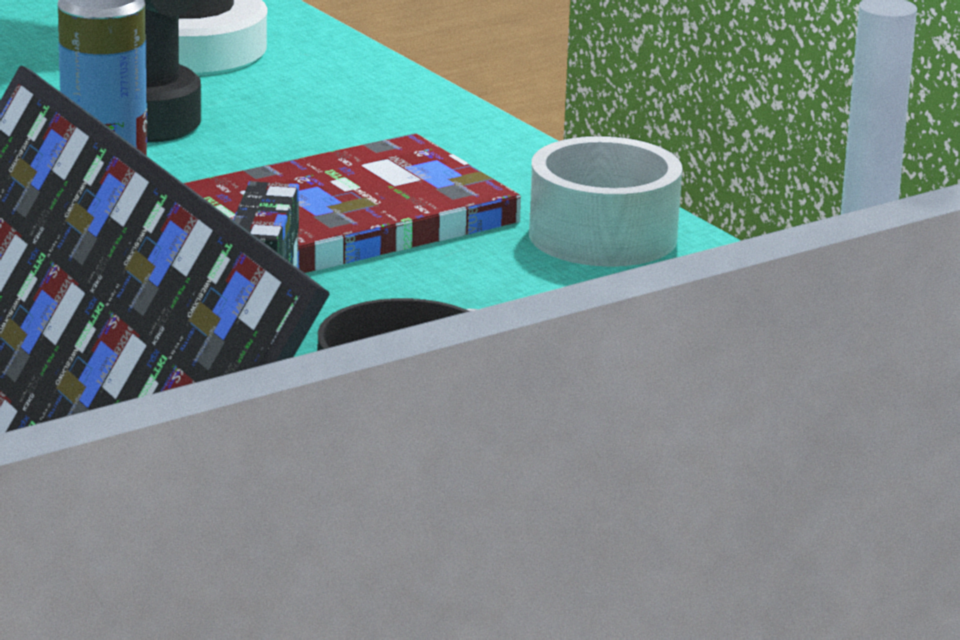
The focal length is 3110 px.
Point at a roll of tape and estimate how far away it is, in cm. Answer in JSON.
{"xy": [605, 201], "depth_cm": 187.4}
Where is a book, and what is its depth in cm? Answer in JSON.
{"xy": [376, 199], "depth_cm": 192.9}
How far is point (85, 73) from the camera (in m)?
1.90
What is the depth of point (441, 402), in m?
1.10
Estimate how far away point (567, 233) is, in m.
1.89
